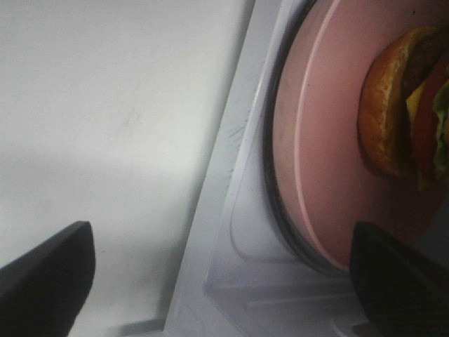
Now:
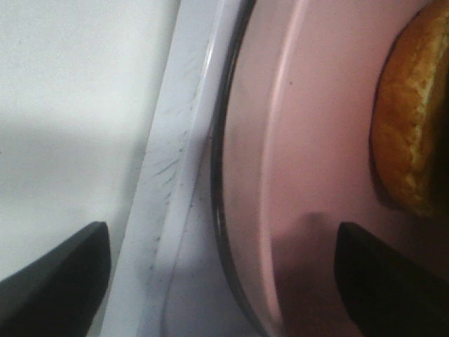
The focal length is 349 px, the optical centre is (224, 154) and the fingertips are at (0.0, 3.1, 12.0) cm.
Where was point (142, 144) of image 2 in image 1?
[218, 119]
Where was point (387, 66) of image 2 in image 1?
[367, 77]
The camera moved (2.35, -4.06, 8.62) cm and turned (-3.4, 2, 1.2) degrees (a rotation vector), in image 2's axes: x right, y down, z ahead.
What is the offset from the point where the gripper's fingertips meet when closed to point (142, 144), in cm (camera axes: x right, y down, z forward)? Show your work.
Match in image 1: (218, 119)
Lens distortion: small
Corrected for the turn = (218, 119) rotated by (3.4, -2, -1.2) degrees = (205, 98)
Shift in x = 205 - 142 = 63 px
Pixels from centre = 205 - 224 = -19 px
Depth = (focal length * move right - pixels from centre * move ahead) / shift = (349 * 2.35 - (-19) * 8.62) / 63 = (820.15 - (-163.78)) / 63 = 983.93 / 63 = 15.6 cm
Right of the camera = (x - centre x) * depth / focal length = (142 - 224) * 15.6 / 349 = -3.7 cm
Down from the camera = (y - centre y) * depth / focal length = (144 - 154) * 15.6 / 349 = -0.4 cm
From the fingertips = (right, down, depth) - fingertips = (-3.7, -0.4, 15.6) - (0.0, 3.1, 12.0) = (-3.7, -3.5, 3.6) cm
Between the fingers? no
